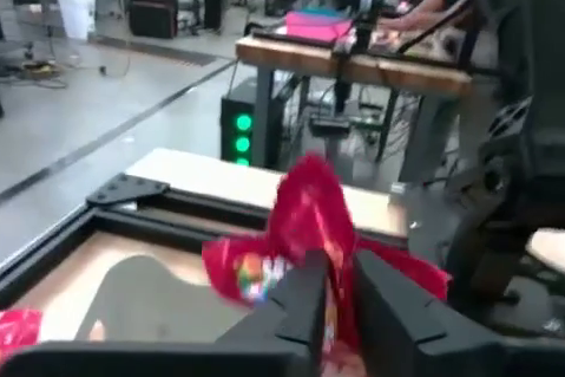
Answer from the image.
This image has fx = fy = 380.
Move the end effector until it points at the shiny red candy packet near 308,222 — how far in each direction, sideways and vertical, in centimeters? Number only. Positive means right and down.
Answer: [-1.0, -1.2]
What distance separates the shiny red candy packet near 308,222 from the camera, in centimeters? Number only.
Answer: 10.9
